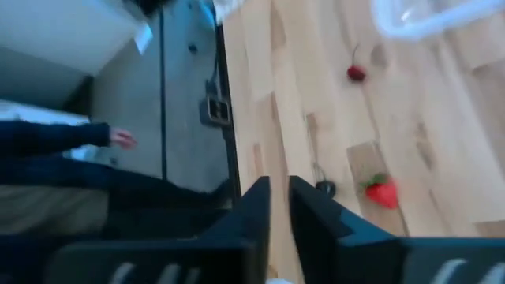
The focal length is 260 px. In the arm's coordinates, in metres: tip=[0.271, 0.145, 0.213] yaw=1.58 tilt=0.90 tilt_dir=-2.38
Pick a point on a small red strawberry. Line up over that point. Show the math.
Small red strawberry: pixel (379, 186)
Spot straight below the gripper: (398, 200)
Gap right in the picture ≈ -0.014 m
Gap up in the picture ≈ 0.014 m
Picture right, in the arm's axes = (cos(yaw), sin(yaw)) = (cos(1.58), sin(1.58)) = (-0.009, 1.000)
Picture up, in the arm's axes = (-sin(yaw), cos(yaw)) = (-1.000, -0.009)
Move = gap right · picture right + gap up · picture up = -0.014 · (-0.009, 1.000) + 0.014 · (-1.000, -0.009) = (-0.014, -0.014) m
Goal = tip + move = (0.271, 0.145) + (-0.014, -0.014) = (0.257, 0.131) m
Distance to move = √((-0.014)² + (-0.014)²) = 0.01980 m
Lined up before the move (within 0.02 m)? 0.01980 < 0.02, so yes
